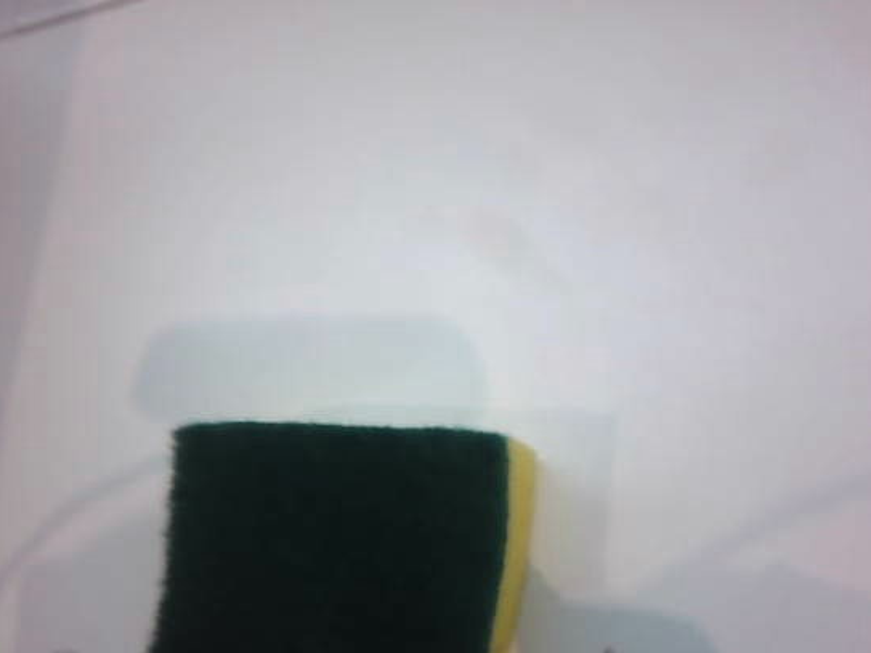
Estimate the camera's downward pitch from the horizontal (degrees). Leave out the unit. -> 64
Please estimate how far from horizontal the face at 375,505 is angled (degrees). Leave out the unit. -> 3
